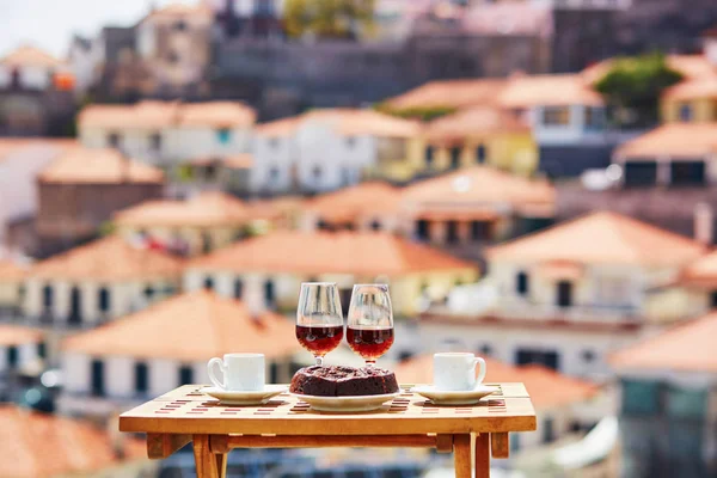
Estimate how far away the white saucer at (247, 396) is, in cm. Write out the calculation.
Opposite edges: (200, 392), (285, 391)
Physical size ≈ 25.4 cm
Size in pixels = sqrt((285 - 200)^2 + (392 - 391)^2) = 85 px
Focal length ≈ 1610 px
Distance from the camera = focal length * physical size / size in pixels = 1610 * 25.4 / 85 = 481.1 cm
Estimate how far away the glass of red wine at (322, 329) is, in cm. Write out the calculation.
Opposite edges: (319, 281), (319, 366)
Physical size ≈ 25.8 cm
Size in pixels = 366 - 281 = 85 px
Distance from the camera = focal length * physical size / size in pixels = 1610 * 25.8 / 85 = 488.7 cm
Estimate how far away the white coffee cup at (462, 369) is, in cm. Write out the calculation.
Opposite edges: (433, 371), (486, 371)
Physical size ≈ 15.8 cm
Size in pixels = 486 - 433 = 53 px
Distance from the camera = focal length * physical size / size in pixels = 1610 * 15.8 / 53 = 480.0 cm
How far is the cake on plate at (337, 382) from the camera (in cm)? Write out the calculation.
Opposite edges: (291, 380), (397, 380)
Physical size ≈ 30.9 cm
Size in pixels = 397 - 291 = 106 px
Distance from the camera = focal length * physical size / size in pixels = 1610 * 30.9 / 106 = 469.3 cm
